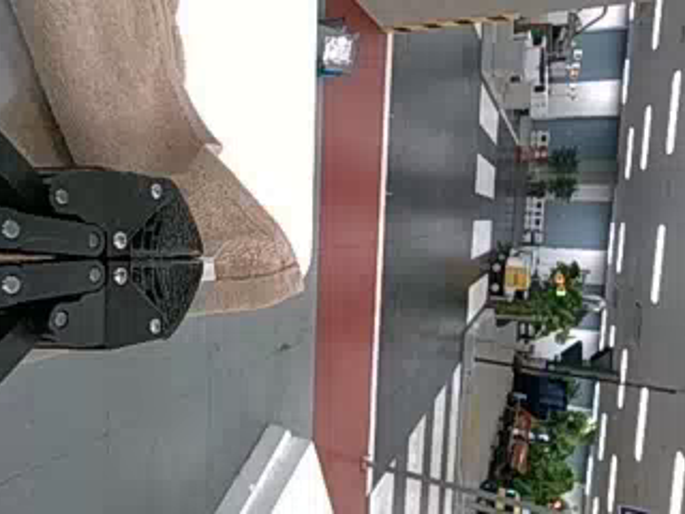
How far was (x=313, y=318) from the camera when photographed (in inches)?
90.68

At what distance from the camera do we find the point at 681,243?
626.2cm

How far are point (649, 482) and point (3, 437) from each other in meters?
8.211

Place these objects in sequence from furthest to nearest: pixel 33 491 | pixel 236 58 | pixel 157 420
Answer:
pixel 157 420
pixel 33 491
pixel 236 58

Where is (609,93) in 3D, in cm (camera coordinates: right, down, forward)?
(750.4, -461.2, 1271.5)

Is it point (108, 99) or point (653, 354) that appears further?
point (653, 354)

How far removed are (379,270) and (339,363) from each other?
2.540ft

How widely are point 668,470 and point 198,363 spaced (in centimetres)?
673.7

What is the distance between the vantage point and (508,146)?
9568mm

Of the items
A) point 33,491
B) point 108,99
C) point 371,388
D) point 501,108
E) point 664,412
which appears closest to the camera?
point 108,99

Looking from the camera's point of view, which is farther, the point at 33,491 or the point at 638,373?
the point at 638,373

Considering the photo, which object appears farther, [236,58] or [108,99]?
[236,58]

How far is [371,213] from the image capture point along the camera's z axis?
2.999 m

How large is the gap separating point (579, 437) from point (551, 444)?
2.797ft

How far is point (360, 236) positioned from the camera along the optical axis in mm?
2879

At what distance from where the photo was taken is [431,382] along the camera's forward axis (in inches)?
191.26

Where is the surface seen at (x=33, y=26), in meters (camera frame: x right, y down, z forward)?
(-0.163, -0.121, 0.248)

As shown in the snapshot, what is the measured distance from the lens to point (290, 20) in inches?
19.05

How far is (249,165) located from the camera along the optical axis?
44.4 centimetres

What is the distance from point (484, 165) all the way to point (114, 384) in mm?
6522

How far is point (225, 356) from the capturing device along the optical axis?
1691mm

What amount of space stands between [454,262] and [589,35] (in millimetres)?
10899

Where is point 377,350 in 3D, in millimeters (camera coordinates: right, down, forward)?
(253, 661, 3298)
